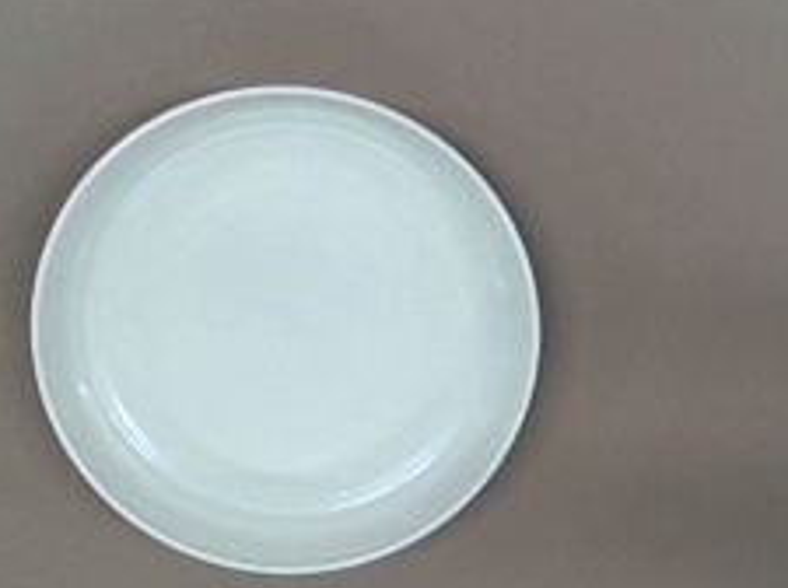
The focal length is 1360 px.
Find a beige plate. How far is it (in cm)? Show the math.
Location: (288, 327)
Edge pixels: (31, 299), (538, 362)
Apparent span = sqrt((538 - 31)**2 + (362 - 299)**2) = 511 px
Real span ~ 20.0 cm
Distance = focal length * real span / apparent span = 1360 * 20.0 / 511 = 53.2 cm
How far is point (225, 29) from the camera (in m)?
0.53
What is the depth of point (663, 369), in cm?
56.1
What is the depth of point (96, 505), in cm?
56.9
